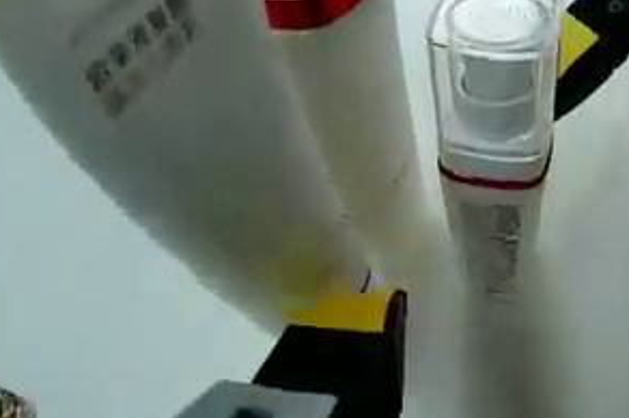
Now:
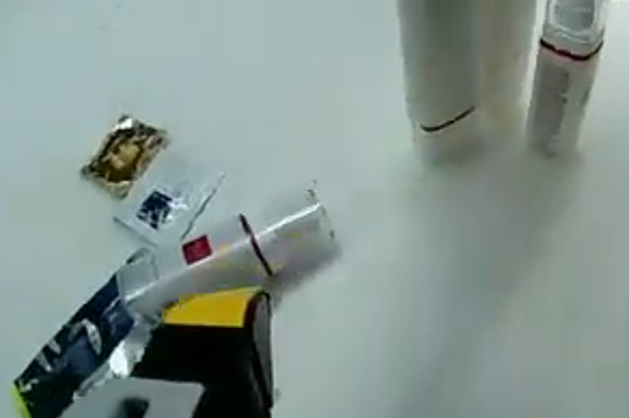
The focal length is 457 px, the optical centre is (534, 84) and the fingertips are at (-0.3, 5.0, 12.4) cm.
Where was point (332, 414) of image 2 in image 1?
out of view
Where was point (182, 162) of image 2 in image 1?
out of view
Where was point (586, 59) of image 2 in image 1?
[538, 182]
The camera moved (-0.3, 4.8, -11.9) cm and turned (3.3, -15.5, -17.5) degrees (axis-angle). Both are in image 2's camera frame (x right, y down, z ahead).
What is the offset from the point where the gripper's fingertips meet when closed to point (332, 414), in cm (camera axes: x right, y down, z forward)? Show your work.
Same point in image 1: out of view, so can't triangulate
Depth ≈ 14.5 cm
Right of the camera ≈ -8.7 cm
Down from the camera ≈ 14.3 cm
Offset = (right, down, depth) - fingertips = (-8.7, 14.3, 14.5) - (-0.3, 5.0, 12.4) = (-8.4, 9.3, 2.1) cm
Would closing now pinch that exact spot? no
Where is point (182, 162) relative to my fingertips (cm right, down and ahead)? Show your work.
Same point in image 1: out of view, so can't triangulate
Depth ≈ 22.9 cm
Right of the camera ≈ -23.0 cm
Down from the camera ≈ 5.1 cm
Offset = (right, down, depth) - fingertips = (-23.0, 5.1, 22.9) - (-0.3, 5.0, 12.4) = (-22.7, 0.1, 10.5) cm
Would closing now pinch that exact spot? no
